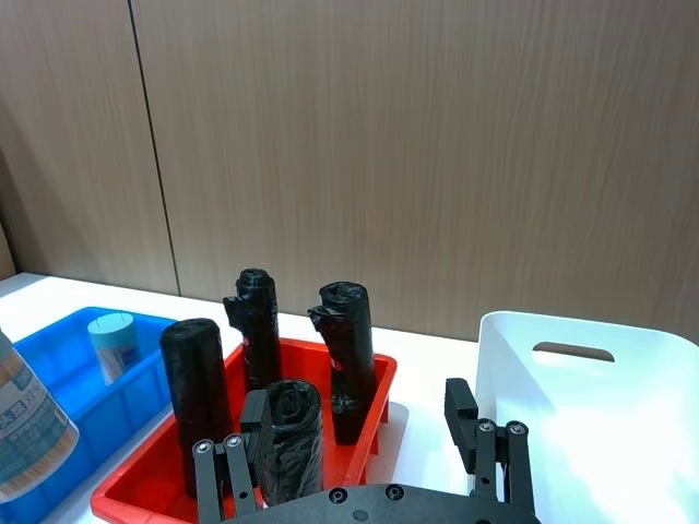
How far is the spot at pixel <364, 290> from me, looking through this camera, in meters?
0.394 meters.
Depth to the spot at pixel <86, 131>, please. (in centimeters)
69.8 centimeters.
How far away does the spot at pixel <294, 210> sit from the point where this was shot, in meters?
0.641 meters.
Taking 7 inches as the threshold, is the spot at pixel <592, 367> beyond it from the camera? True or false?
True.
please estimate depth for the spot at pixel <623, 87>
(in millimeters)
464 millimeters.
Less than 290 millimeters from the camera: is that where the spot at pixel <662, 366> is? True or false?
False.
